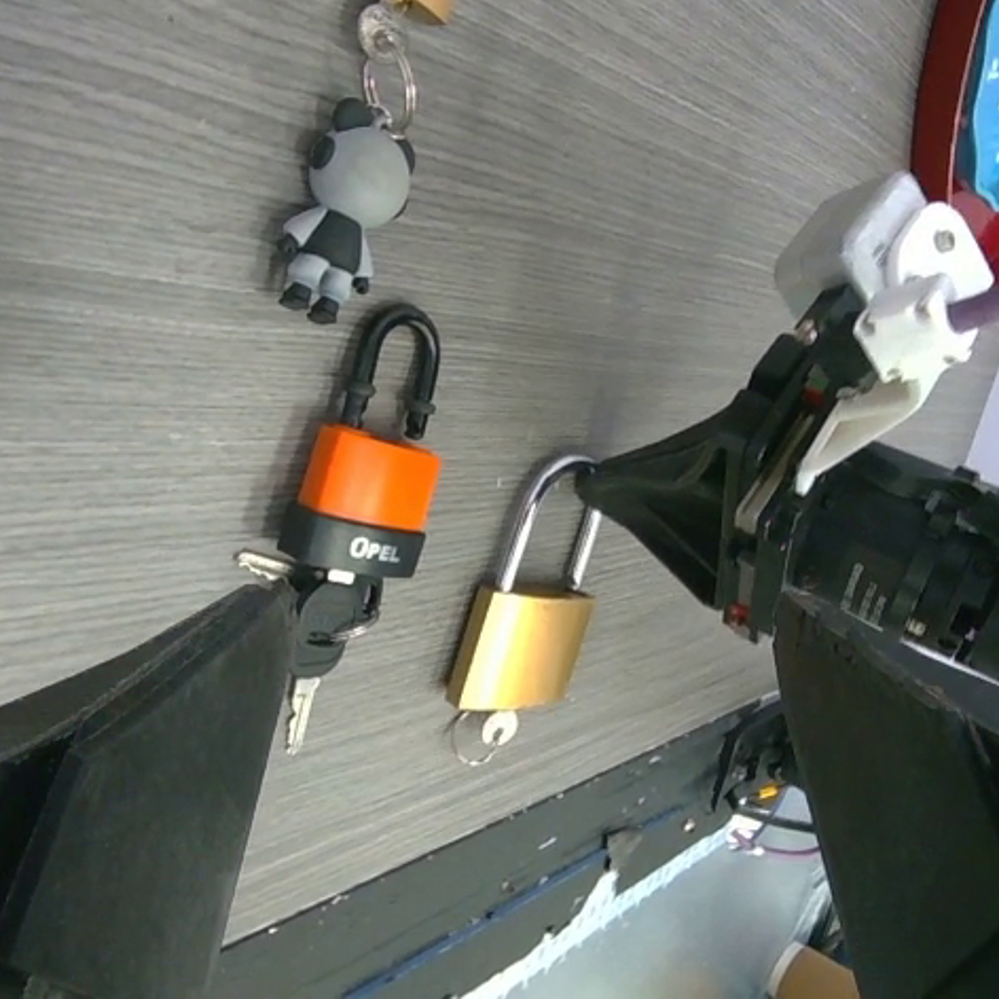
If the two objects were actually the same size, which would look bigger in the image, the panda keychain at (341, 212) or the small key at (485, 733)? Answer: the panda keychain
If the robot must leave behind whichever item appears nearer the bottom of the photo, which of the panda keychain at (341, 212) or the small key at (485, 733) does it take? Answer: the panda keychain
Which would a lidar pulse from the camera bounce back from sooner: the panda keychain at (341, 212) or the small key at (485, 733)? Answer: the panda keychain
